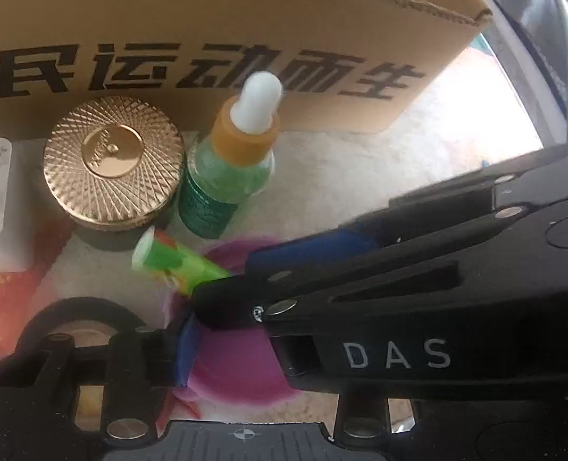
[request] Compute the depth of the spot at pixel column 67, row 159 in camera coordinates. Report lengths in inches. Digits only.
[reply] 5.1
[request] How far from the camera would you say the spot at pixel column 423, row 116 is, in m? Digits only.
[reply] 0.262
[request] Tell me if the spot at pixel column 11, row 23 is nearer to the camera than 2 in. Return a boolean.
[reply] False
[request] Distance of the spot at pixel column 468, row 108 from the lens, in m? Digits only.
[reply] 0.286
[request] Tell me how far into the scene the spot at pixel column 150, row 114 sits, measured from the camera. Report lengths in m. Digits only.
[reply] 0.148
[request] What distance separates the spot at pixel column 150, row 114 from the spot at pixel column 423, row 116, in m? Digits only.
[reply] 0.192
